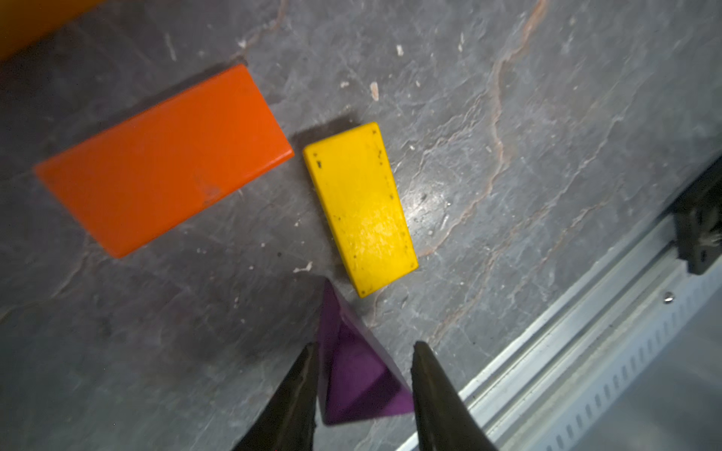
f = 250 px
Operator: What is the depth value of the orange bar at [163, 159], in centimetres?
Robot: It's 7.3 centimetres away.
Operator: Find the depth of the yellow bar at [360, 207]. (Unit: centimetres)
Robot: I'd say 9.5 centimetres.
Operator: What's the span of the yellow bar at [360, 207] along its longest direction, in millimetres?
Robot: My estimate is 59 millimetres.
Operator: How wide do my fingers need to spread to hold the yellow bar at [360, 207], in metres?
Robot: 0.029 metres wide.
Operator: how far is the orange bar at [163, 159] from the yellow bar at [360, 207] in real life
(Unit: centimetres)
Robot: It comes to 6.2 centimetres.
